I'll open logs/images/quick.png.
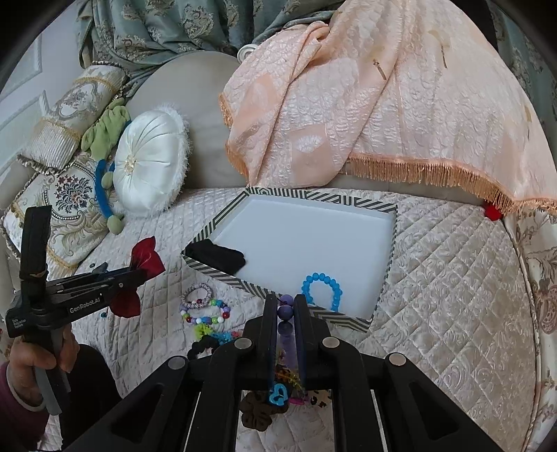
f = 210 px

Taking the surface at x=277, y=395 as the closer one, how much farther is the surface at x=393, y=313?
6.3 cm farther.
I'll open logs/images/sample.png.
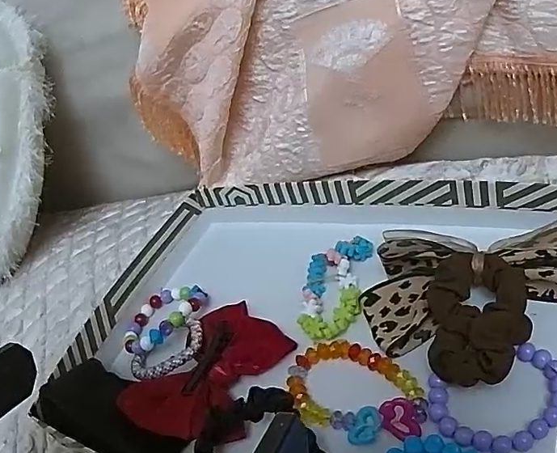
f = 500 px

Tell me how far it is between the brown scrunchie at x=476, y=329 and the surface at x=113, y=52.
Best guess: 49.0 cm.
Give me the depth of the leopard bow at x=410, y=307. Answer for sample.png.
27.3 cm from the camera.
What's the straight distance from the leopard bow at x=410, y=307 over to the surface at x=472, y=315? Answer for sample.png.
Straight line: 5.0 cm.
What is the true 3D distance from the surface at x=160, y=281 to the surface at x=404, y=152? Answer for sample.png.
22.2 cm or so.
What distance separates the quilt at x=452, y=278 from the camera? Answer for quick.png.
Depth: 24.2 cm.
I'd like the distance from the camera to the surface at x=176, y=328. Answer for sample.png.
About 34.2 cm from the camera.
